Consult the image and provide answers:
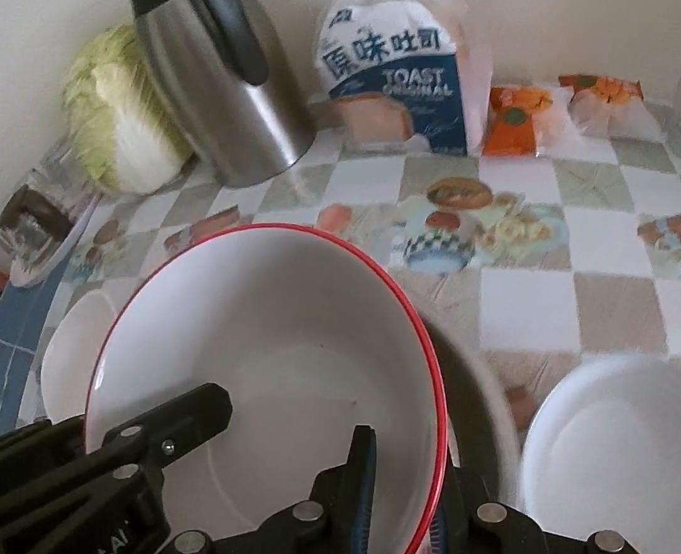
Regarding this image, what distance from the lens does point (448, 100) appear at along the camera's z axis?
0.269 m

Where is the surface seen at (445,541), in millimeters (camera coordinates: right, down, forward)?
(20, 52, 62)

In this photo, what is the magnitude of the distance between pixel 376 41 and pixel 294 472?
27.6 centimetres

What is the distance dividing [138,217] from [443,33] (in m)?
0.389

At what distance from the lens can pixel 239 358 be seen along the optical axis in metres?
0.149

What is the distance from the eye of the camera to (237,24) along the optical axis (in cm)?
22.5

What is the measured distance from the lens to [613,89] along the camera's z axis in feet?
0.896

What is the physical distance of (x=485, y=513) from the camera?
65mm

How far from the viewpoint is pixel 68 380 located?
0.280 m

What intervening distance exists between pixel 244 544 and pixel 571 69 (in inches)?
19.40

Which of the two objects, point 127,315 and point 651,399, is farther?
point 651,399

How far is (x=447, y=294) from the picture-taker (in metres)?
0.252

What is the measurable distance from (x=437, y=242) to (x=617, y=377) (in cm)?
16.0

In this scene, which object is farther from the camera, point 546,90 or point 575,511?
point 546,90

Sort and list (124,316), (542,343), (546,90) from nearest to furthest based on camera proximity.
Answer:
1. (124,316)
2. (542,343)
3. (546,90)

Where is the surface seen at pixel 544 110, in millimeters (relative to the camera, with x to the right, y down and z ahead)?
(166, -149, 275)

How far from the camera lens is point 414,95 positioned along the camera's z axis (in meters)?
0.275

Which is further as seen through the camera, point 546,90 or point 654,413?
point 546,90

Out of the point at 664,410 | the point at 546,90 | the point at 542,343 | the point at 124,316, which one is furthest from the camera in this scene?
the point at 546,90

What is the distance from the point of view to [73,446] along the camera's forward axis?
4.01 inches

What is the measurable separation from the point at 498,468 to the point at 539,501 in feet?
0.132

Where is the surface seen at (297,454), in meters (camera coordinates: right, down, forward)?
(-0.018, 0.067, 0.136)
